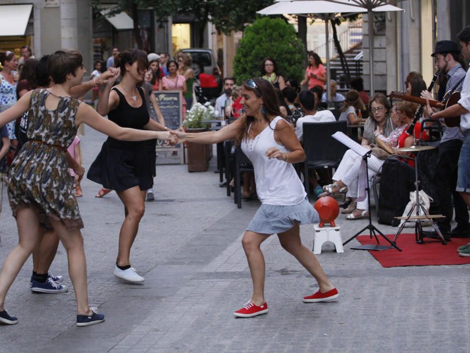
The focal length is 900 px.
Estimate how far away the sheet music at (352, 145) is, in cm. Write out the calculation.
Opposite edges: (334, 133), (367, 154)
True size ≈ 34.1 cm
Size in the image = sqrt((367 - 334)^2 + (154 - 133)^2) = 39 px
Depth = focal length * true size / size in the image = 900 * 34.1 / 39 = 786.9 cm
